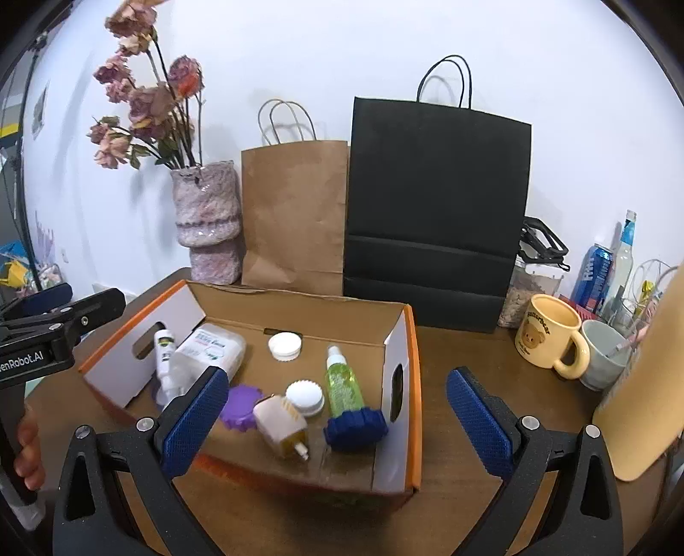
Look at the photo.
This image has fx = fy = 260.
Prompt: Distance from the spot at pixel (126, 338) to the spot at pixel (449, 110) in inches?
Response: roughly 19 inches

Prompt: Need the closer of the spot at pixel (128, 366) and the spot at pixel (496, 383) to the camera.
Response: the spot at pixel (128, 366)

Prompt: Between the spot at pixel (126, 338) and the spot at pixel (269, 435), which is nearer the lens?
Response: the spot at pixel (269, 435)

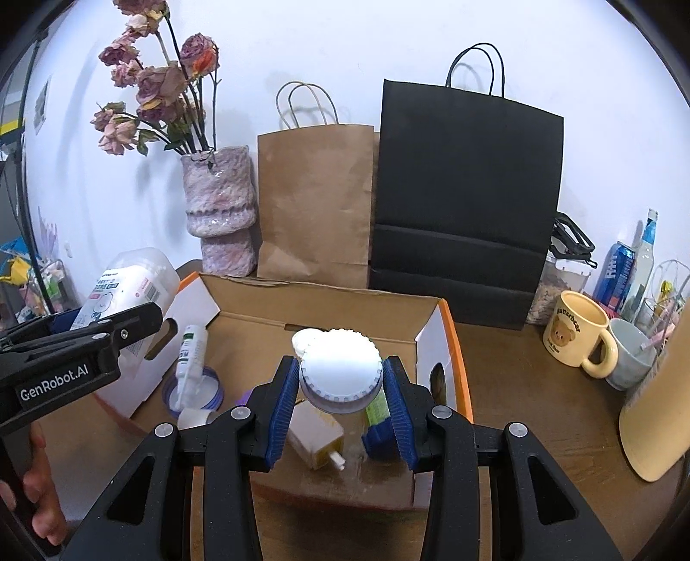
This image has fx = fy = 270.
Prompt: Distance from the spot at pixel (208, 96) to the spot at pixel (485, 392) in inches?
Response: roughly 26 inches

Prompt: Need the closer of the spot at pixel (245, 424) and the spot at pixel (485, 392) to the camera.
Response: the spot at pixel (245, 424)

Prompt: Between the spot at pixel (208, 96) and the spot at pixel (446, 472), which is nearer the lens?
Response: the spot at pixel (446, 472)

